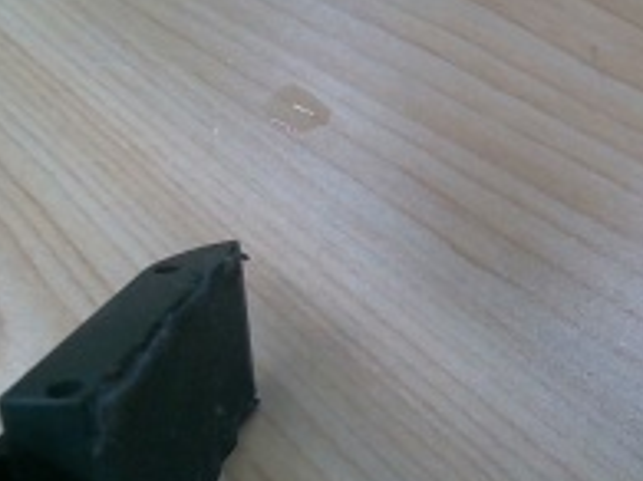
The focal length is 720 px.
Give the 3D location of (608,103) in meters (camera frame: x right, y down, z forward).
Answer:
(0.050, -0.024, 0.118)

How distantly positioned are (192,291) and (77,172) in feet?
0.20

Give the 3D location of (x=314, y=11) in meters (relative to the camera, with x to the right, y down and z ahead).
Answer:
(-0.001, -0.044, 0.139)

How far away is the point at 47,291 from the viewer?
11.9cm

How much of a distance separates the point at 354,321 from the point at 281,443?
0.065 ft

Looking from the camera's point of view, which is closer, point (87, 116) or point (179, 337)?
point (179, 337)

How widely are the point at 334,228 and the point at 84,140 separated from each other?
0.156 feet

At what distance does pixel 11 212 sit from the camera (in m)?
0.13

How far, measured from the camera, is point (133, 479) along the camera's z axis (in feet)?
0.21

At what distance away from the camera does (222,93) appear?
0.13m

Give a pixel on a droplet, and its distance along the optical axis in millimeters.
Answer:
(298,110), 128 millimeters

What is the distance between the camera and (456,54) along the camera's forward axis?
0.13 metres

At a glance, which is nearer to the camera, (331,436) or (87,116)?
(331,436)

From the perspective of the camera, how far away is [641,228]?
0.11 m

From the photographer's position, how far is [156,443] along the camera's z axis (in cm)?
6.9

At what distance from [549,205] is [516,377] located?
0.095ft

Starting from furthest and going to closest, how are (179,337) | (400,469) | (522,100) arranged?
(522,100)
(400,469)
(179,337)

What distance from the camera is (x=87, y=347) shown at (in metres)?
0.07
